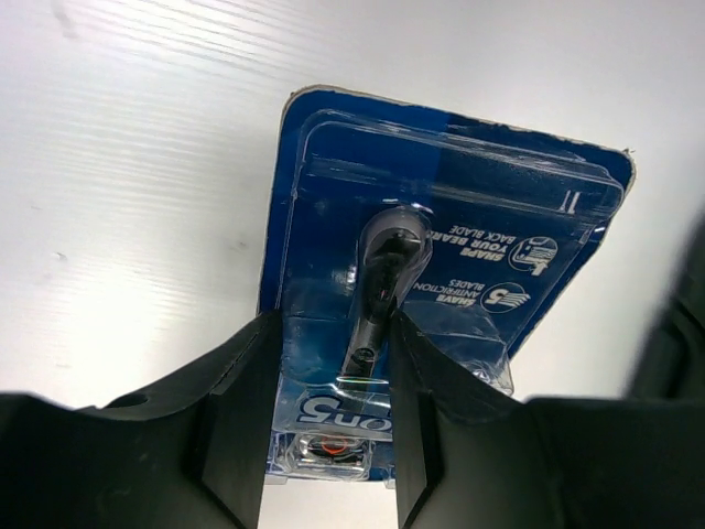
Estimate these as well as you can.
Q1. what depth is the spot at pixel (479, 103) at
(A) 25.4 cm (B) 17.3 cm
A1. A

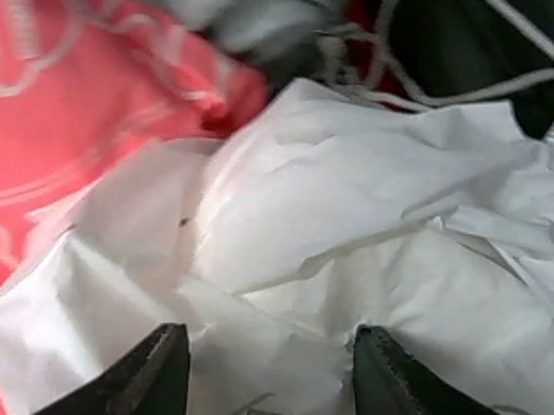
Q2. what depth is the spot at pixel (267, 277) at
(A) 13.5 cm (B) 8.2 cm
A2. A

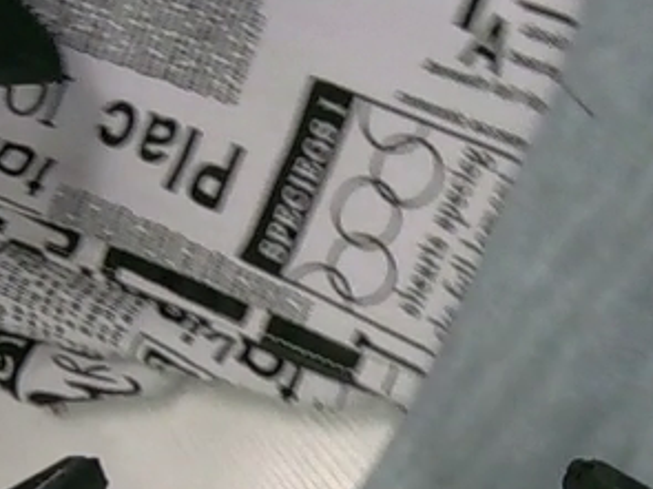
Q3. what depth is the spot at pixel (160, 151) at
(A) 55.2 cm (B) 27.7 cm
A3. B

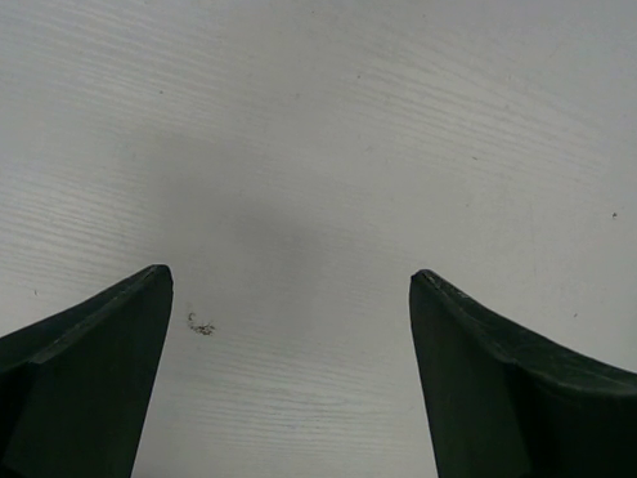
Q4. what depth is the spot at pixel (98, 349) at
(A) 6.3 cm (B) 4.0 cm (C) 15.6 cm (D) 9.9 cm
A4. D

